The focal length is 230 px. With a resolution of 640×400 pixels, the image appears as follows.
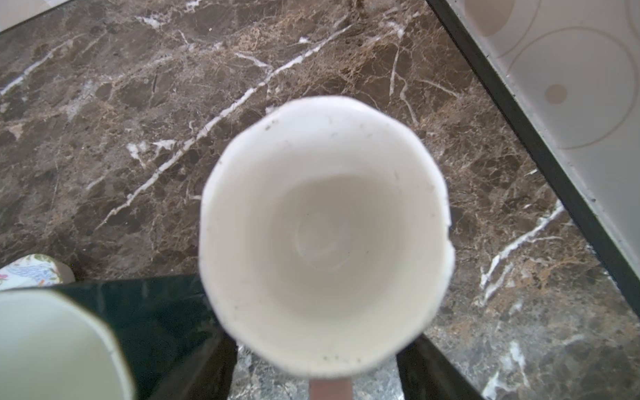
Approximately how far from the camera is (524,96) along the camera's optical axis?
25.0 cm

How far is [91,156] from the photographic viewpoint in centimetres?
20.4

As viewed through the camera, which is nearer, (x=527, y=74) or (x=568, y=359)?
(x=568, y=359)

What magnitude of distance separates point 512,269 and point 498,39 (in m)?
0.224

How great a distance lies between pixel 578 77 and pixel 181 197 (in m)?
0.354

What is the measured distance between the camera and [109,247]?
7.43 inches

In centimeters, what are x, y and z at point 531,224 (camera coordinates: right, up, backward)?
(16.5, -1.8, -18.3)

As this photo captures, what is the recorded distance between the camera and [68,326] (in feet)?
0.235

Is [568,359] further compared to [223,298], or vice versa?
[568,359]

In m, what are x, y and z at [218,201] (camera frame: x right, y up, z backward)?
(-0.034, 0.000, -0.077)

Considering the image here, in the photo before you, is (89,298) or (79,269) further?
(79,269)

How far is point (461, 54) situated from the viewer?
21.1 centimetres

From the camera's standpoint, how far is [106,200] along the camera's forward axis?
0.196 meters

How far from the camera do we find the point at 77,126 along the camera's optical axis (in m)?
0.209

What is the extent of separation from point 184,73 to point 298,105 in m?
0.197

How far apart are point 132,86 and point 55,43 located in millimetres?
98

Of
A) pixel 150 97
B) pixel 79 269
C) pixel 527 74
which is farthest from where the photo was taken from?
pixel 527 74

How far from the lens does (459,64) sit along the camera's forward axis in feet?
0.682

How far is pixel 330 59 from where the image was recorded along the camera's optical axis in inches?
8.40

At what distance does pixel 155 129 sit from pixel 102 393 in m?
0.196

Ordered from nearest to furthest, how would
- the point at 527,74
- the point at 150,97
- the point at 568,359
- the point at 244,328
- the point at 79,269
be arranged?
the point at 244,328
the point at 568,359
the point at 79,269
the point at 150,97
the point at 527,74

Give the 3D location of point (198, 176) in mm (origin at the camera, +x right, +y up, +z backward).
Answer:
(-104, 19, -198)

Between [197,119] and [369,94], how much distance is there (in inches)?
6.09
